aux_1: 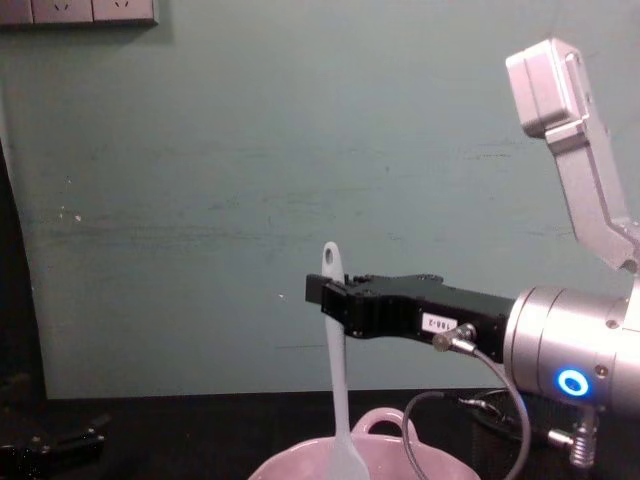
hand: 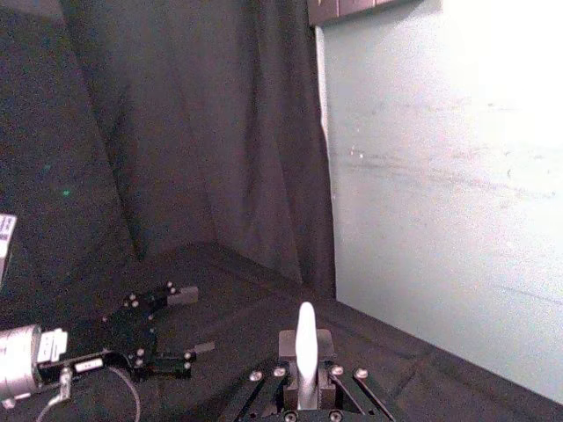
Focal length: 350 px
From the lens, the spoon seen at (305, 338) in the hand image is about 14.1cm away.
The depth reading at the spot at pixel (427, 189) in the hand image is 71.6cm.
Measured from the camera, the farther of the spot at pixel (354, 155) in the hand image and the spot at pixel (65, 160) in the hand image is the spot at pixel (354, 155) in the hand image.
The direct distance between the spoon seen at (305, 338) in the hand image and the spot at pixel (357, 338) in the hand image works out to 36.6cm.
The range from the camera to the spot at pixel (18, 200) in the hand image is 62.8cm.
